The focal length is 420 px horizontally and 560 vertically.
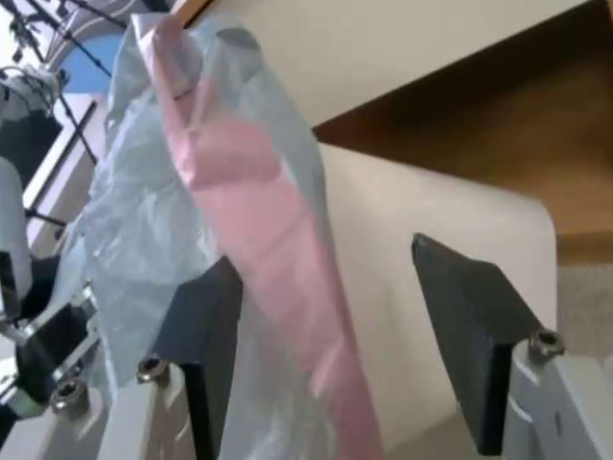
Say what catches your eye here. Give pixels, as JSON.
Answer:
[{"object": "trash can", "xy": [367, 237]}]

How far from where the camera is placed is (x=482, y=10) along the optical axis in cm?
34.5

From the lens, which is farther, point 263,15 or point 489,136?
point 489,136

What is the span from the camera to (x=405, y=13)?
36.8 centimetres

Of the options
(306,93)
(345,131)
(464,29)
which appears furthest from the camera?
(345,131)

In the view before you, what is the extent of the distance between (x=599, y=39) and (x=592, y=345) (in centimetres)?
30.4

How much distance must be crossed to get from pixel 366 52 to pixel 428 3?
0.07 metres

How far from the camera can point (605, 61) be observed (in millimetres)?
527

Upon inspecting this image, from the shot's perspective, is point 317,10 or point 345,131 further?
point 345,131

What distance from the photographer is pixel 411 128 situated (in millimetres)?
728

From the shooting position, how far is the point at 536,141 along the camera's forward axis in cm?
54.7

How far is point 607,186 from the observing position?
0.46 meters

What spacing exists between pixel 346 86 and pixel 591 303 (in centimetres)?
33.2

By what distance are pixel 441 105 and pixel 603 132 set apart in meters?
0.25

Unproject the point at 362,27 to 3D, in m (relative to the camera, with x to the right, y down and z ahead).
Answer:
(0.052, -0.142, 0.392)

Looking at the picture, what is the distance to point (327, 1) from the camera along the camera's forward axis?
15.10 inches

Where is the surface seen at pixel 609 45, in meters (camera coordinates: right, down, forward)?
(0.385, -0.177, 0.535)

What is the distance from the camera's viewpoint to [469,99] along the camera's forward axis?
661mm
